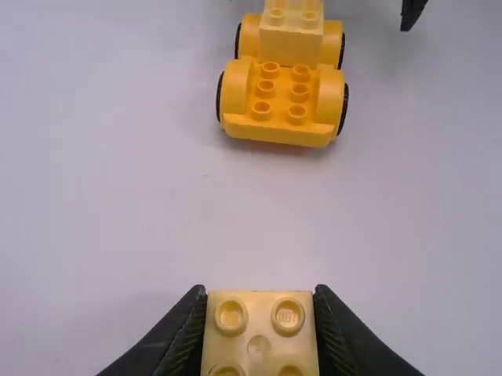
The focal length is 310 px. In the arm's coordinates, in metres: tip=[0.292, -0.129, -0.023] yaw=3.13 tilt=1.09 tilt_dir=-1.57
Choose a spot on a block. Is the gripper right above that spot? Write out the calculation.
Block: at (260, 344)
Going straight down, the gripper lands at: (259, 301)
Offset right in the image ≈ 0.000 m
Offset up in the image ≈ -0.013 m
Image right, in the arm's axes = (cos(yaw), sin(yaw)) = (cos(3.13), sin(3.13)) = (-1.000, 0.012)
Image up, in the arm's axes = (-sin(yaw), cos(yaw)) = (-0.012, -1.000)
Move = offset right × image right + offset up × image up = 0.000 × (-1.000, 0.012) + (-0.013) × (-0.012, -1.000) = (0.000, 0.013) m
New position = tip + move = (0.292, -0.129) + (0.000, 0.013) = (0.292, -0.116) m
Length of the move = √(0.000² + 0.013²) = 0.013 m
Lined up (within 0.02 m)? 0.013 < 0.02, so yes
